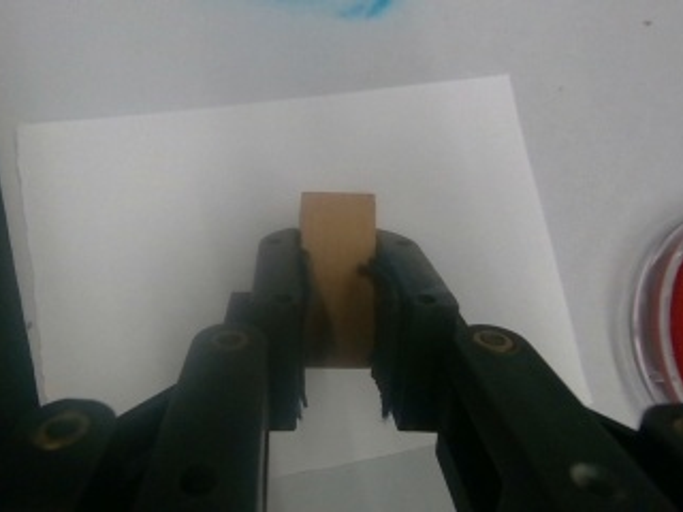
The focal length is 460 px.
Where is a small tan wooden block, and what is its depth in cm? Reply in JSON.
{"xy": [336, 214], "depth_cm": 9.8}
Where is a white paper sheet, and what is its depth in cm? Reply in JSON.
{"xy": [159, 190], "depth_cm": 12.8}
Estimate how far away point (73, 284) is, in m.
0.122
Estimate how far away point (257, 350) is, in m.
0.072
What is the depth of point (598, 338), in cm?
13.9
